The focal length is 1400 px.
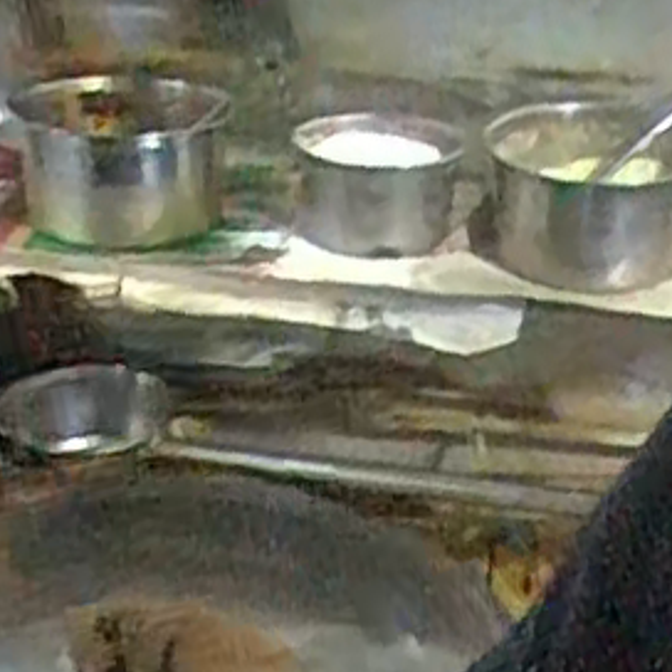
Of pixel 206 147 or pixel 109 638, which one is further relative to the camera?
pixel 206 147

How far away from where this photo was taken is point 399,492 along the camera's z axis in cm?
116.1

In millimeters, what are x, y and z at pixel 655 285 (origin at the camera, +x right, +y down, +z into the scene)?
(238, -38, 1037)

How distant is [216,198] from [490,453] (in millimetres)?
378

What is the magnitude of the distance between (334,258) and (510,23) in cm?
29.2

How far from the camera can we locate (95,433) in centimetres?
133.6

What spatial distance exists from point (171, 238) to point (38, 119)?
134 mm

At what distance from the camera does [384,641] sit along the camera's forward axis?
107.2 cm

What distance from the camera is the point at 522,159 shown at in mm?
1076

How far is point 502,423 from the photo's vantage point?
1302mm

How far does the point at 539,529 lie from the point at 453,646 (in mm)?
141

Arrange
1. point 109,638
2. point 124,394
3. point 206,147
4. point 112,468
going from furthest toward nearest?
point 124,394 → point 112,468 → point 206,147 → point 109,638

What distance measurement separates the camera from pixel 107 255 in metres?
1.099

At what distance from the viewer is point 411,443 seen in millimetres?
1314

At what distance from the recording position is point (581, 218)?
103.4cm

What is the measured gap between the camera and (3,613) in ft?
3.628

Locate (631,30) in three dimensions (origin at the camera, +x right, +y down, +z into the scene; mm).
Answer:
(252, -260, 1198)

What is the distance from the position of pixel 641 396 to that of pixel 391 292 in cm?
33.8

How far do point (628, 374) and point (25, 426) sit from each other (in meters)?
0.554

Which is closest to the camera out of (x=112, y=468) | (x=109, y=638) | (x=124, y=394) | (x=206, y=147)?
(x=109, y=638)

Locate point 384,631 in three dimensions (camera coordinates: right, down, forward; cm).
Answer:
(3.7, 22.9, 107.7)

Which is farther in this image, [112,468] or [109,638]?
[112,468]

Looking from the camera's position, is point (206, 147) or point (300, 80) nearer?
point (206, 147)
